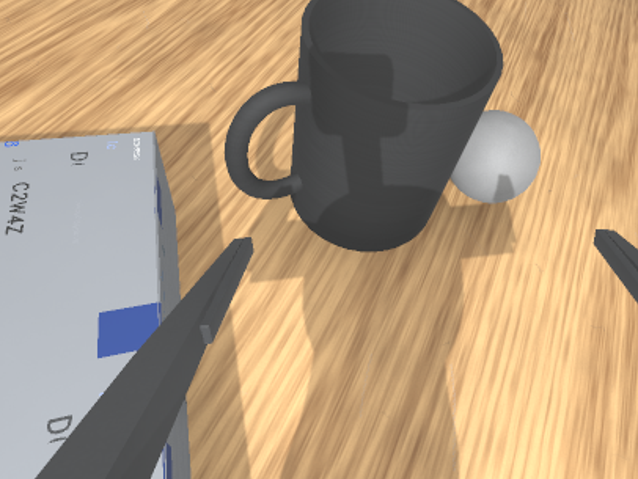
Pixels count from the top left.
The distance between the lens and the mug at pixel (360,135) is 19.5 cm.
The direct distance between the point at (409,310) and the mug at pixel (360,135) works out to 10.6 cm.
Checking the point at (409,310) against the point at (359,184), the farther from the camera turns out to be the point at (409,310).
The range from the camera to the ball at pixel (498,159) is 25.3 cm.
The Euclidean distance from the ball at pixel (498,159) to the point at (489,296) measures 7.7 cm.
